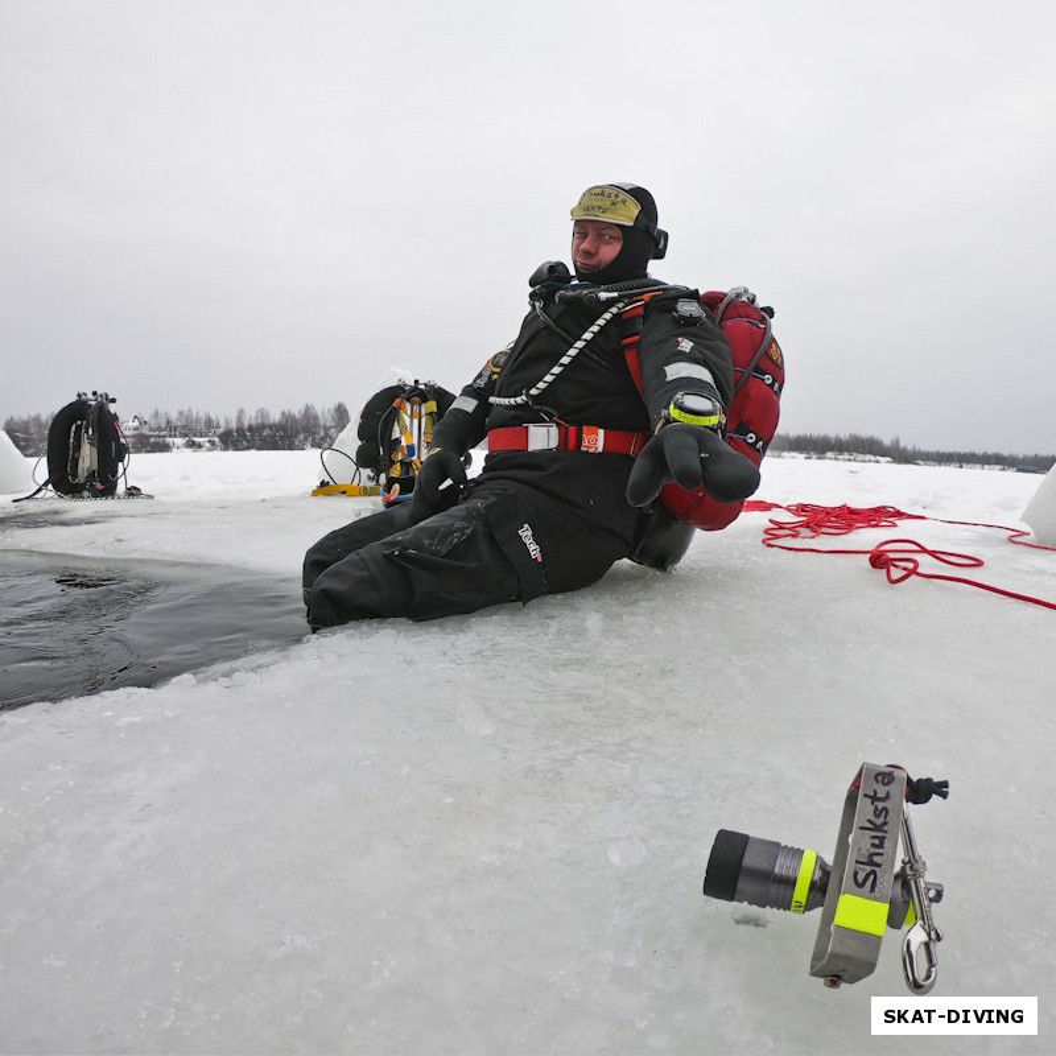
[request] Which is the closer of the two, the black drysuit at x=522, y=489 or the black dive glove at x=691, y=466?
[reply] The black dive glove.
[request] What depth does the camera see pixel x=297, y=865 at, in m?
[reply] Around 0.956m.
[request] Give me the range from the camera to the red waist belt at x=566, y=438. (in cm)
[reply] Around 179.4cm.
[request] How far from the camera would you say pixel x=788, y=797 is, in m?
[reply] Around 1.056m.
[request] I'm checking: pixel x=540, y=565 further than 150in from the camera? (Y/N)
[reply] N.
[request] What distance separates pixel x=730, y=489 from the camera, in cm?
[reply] Around 131.5cm.
